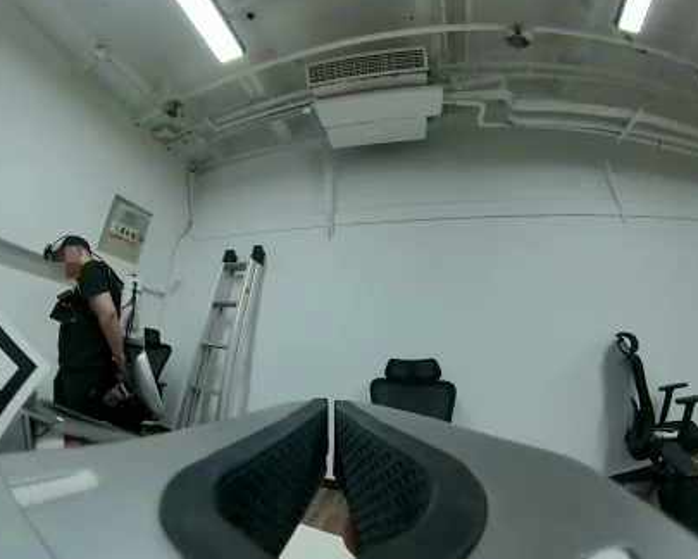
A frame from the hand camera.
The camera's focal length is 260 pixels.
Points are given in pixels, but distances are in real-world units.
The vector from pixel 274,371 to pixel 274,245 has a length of 394cm.
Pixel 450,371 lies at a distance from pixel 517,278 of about 296cm.
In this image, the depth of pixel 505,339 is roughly 588cm.
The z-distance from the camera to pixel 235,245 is 859cm.
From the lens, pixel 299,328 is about 721cm away.
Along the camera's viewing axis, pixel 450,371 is 598cm out.
